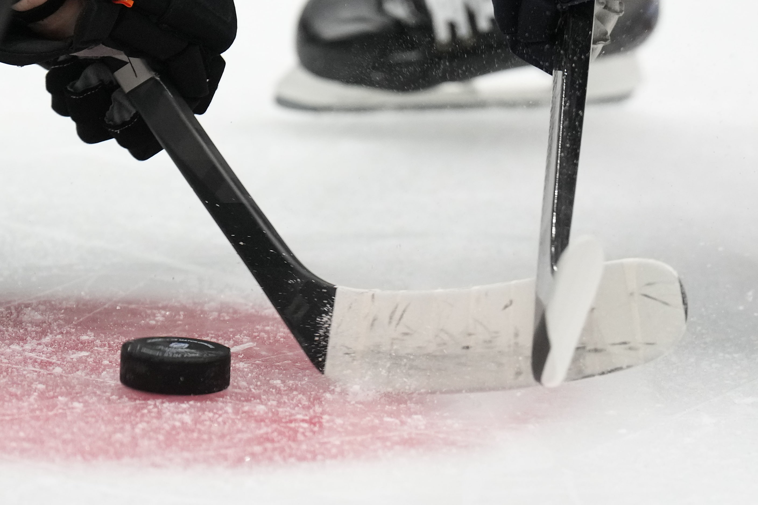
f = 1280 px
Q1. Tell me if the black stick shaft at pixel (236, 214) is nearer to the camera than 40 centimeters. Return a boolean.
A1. False

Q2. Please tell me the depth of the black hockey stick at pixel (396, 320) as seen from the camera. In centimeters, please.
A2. ~95 centimeters.

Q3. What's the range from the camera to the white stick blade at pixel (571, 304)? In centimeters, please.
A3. ~81 centimeters.

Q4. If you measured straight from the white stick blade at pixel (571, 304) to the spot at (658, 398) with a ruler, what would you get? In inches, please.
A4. ~8 inches.

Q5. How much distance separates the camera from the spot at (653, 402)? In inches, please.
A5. ~38 inches.

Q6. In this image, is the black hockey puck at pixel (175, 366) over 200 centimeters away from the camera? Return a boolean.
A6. False

